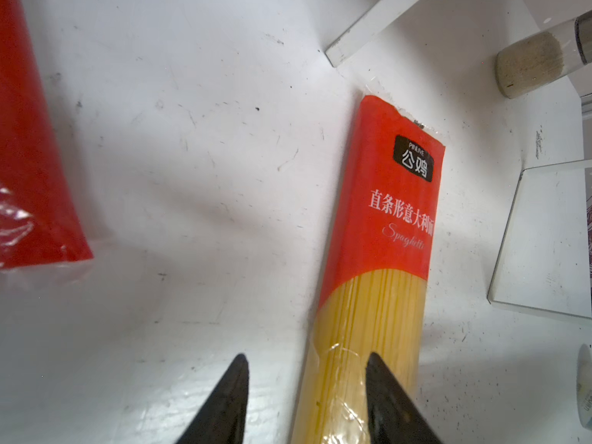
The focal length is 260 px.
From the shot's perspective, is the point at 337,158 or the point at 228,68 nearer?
the point at 228,68

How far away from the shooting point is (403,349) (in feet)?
0.534

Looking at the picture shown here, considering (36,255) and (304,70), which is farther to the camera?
(304,70)

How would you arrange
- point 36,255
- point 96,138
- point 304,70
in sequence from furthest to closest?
point 304,70 → point 96,138 → point 36,255

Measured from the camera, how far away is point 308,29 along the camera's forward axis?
173mm

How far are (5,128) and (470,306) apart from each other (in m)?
0.338

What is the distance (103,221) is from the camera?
0.111 meters

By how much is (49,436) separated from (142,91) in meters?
0.132

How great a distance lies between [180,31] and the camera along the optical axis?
13.0 cm

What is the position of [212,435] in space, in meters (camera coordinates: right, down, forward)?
(-0.020, 0.047, 0.063)

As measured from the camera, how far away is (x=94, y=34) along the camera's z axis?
0.112m

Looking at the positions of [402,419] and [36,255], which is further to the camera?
[36,255]

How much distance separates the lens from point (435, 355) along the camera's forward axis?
0.223m

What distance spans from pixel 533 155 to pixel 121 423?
548 mm

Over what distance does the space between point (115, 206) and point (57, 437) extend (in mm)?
82

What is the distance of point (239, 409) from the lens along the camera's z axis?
0.084 m

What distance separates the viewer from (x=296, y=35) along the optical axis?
16.7 cm

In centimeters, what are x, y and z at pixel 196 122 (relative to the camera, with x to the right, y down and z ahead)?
(-5.0, -4.7, 13.2)

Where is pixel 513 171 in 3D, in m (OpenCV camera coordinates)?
(0.295, -0.064, 0.340)

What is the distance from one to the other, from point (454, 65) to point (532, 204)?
9.53 inches

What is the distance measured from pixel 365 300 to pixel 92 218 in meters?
0.138

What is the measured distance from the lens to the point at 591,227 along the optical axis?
0.574 metres

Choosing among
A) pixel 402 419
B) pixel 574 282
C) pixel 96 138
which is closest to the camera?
pixel 402 419
